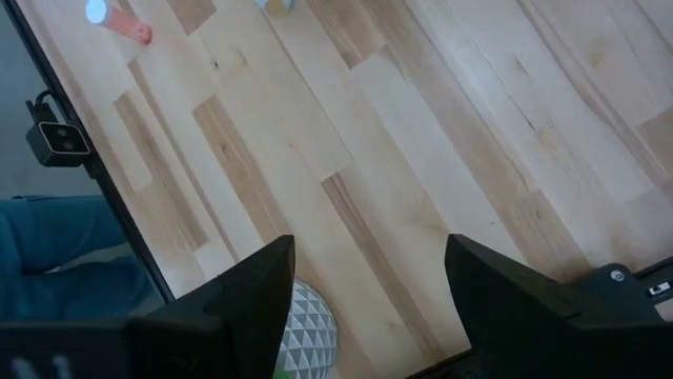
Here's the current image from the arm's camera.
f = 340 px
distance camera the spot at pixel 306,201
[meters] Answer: 0.362 m.
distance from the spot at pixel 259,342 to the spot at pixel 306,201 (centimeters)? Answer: 29.1 cm.
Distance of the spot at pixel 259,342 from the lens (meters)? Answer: 0.073 m.
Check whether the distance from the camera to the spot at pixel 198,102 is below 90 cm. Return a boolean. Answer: True
